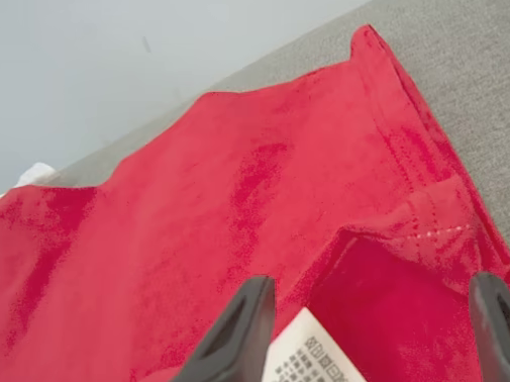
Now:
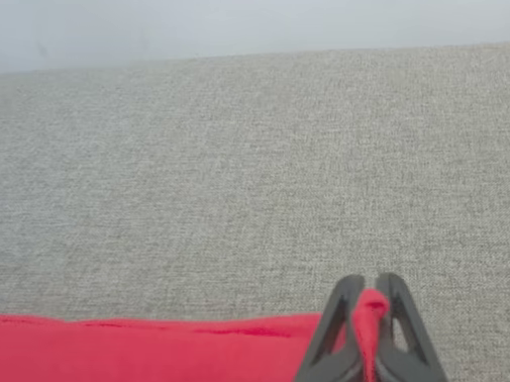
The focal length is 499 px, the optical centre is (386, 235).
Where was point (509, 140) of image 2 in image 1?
[473, 10]
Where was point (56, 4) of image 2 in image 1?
[110, 101]
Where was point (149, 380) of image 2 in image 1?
[254, 250]
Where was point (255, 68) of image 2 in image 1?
[265, 58]
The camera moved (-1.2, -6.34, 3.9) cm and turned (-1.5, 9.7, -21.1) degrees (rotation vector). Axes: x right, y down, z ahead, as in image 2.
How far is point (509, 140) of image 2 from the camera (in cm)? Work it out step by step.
Match in image 1: (473, 10)
Lens distortion: small
With the camera's turn undone = (473, 10) rotated by (1.5, -9.7, 21.1) degrees = (466, 32)
Parallax in y = 32 - 140 = -108 px
Pixels from centre = 32 - 235 = -203 px
Depth = (focal length * move down - pixels from centre * move ahead) / parallax = (499 * (-6.34) - (-203) * 3.9) / (-108) = (-3163.66 - (-791.7)) / (-108) = -2371.96 / (-108) = 22.0 cm
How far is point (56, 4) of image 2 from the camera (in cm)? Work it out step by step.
Match in image 1: (110, 101)
Lens distortion: too large to triangulate
Depth ≈ 42.3 cm
